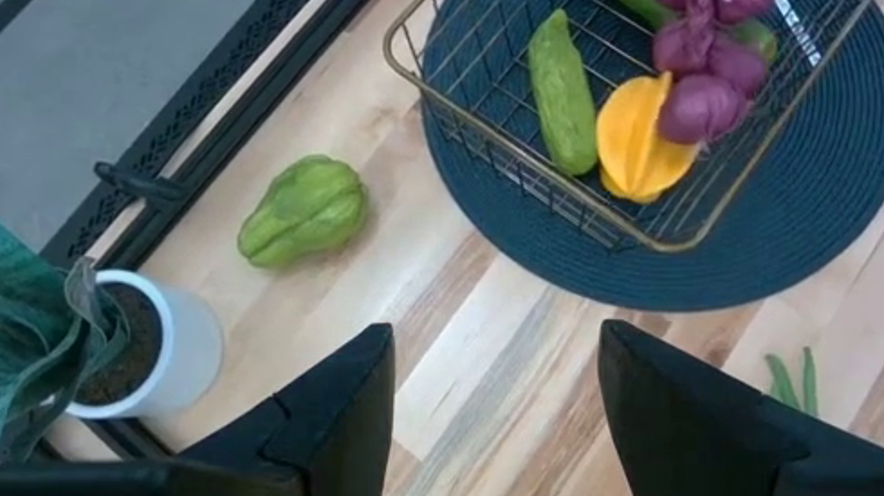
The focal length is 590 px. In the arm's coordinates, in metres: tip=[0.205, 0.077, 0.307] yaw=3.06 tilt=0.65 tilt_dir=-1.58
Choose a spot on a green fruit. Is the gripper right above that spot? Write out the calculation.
Green fruit: pixel (311, 215)
Spot straight below the gripper: (483, 409)
Gap right in the picture ≈ -0.118 m
Gap up in the picture ≈ 0.131 m
Picture right, in the arm's axes = (cos(yaw), sin(yaw)) = (cos(3.06), sin(3.06)) = (-0.997, 0.082)
Picture up, in the arm's axes = (-sin(yaw), cos(yaw)) = (-0.082, -0.997)
Move = gap right × picture right + gap up × picture up = -0.118 × (-0.997, 0.082) + 0.131 × (-0.082, -0.997) = (0.107, -0.140) m
New position = tip + move = (0.205, 0.077) + (0.107, -0.140) = (0.312, -0.063) m
Distance to move = √(0.107² + (-0.140)²) = 0.176 m
Lined up (within 0.02 m)? 0.176 ≥ 0.02, so no
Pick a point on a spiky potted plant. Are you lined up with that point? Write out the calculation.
Spiky potted plant: pixel (9, 338)
Spot straight below the gripper: (483, 409)
Gap right in the picture ≈ -0.245 m
Gap up in the picture ≈ 0.031 m
Picture right, in the arm's axes = (cos(yaw), sin(yaw)) = (cos(3.06), sin(3.06)) = (-0.997, 0.082)
Picture up, in the arm's axes = (-sin(yaw), cos(yaw)) = (-0.082, -0.997)
Move = gap right × picture right + gap up × picture up = -0.245 × (-0.997, 0.082) + 0.031 × (-0.082, -0.997) = (0.242, -0.051) m
New position = tip + move = (0.205, 0.077) + (0.242, -0.051) = (0.447, 0.026) m
Distance to move = √(0.242² + (-0.051)²) = 0.247 m
Lined up (within 0.02 m)? 0.247 ≥ 0.02, so no
